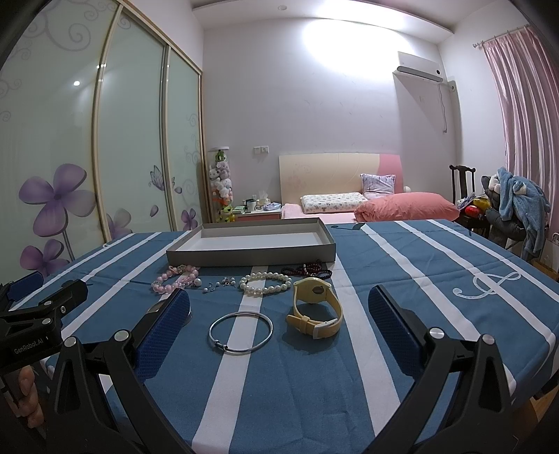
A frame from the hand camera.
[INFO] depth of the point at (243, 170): 95.0 inches
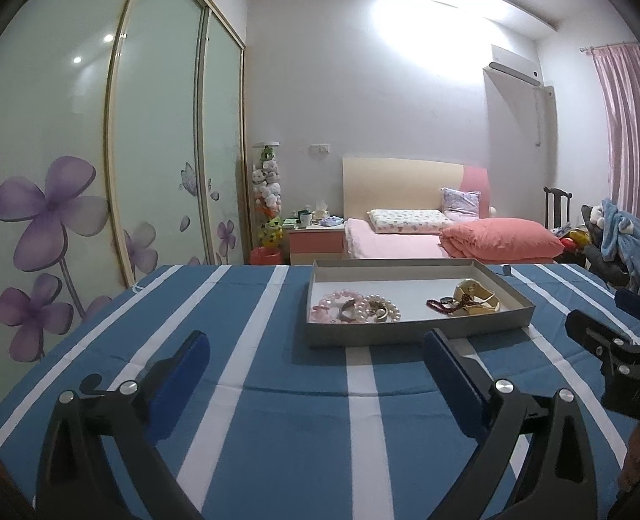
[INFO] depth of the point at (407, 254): 58.5 inches
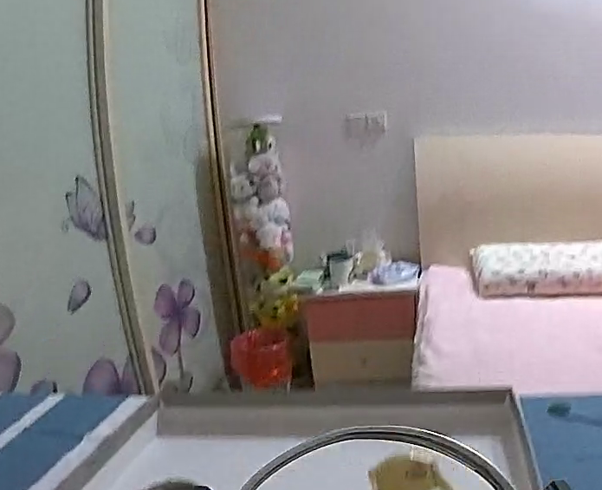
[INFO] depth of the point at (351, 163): 92.0 inches
